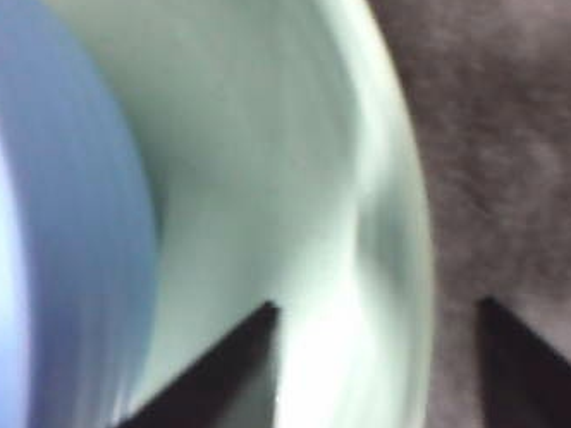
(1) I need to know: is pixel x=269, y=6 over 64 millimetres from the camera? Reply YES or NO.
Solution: YES.
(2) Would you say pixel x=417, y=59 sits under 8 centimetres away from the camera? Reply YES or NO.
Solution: NO.
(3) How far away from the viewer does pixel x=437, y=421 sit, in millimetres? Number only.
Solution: 144
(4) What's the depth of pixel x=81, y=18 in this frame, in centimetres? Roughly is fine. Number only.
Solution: 17
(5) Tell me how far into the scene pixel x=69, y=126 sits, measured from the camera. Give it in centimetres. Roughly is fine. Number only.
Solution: 12
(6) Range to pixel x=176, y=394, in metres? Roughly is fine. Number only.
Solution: 0.10
